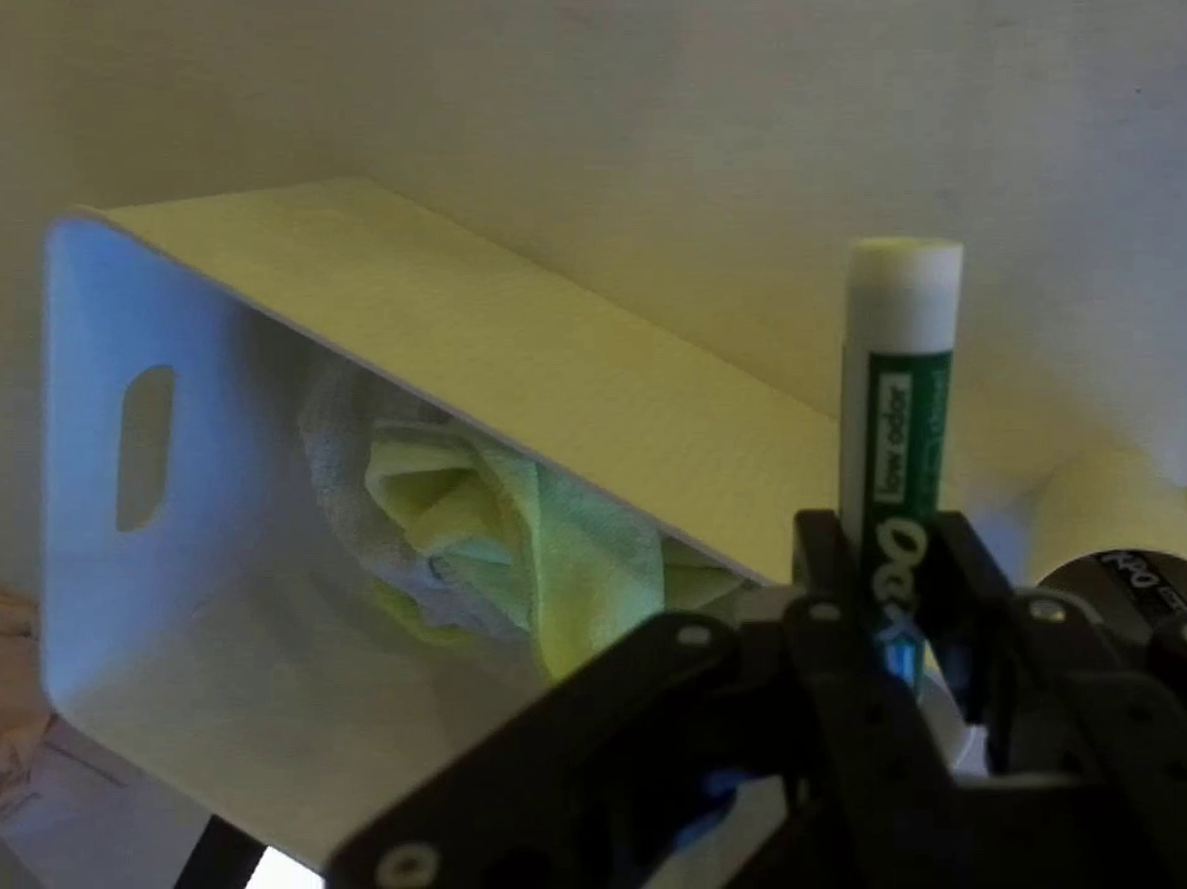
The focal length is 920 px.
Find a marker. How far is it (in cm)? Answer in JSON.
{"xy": [905, 275], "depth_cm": 14.5}
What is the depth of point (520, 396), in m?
0.324
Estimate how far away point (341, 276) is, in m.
0.350
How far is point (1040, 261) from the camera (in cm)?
39.2
